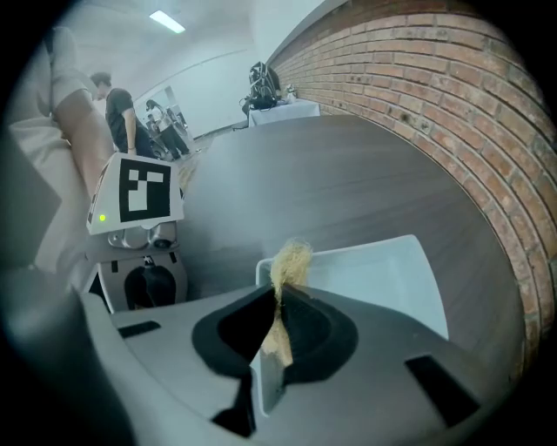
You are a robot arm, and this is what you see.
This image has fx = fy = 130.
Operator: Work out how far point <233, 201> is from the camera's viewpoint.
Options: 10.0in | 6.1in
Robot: 10.0in
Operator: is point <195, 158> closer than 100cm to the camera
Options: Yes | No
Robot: No
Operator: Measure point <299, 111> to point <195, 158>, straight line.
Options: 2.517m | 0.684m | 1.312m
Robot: 2.517m
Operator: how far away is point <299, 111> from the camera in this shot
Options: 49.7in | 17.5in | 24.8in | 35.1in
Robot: 35.1in
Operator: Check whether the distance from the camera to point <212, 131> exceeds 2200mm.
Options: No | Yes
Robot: Yes
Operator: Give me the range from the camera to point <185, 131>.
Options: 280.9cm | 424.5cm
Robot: 280.9cm
